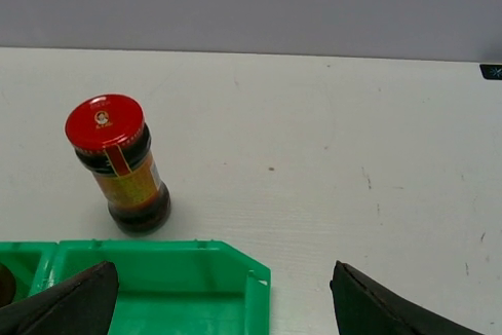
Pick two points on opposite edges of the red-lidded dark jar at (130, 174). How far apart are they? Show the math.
Actual span ≈ 14.2 cm
Edge pixels: (92, 98), (156, 227)
Apparent span = sqrt((156 - 92)^2 + (227 - 98)^2) = 144 px
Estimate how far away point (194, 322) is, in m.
0.375
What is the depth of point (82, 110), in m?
0.343
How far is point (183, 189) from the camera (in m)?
0.461
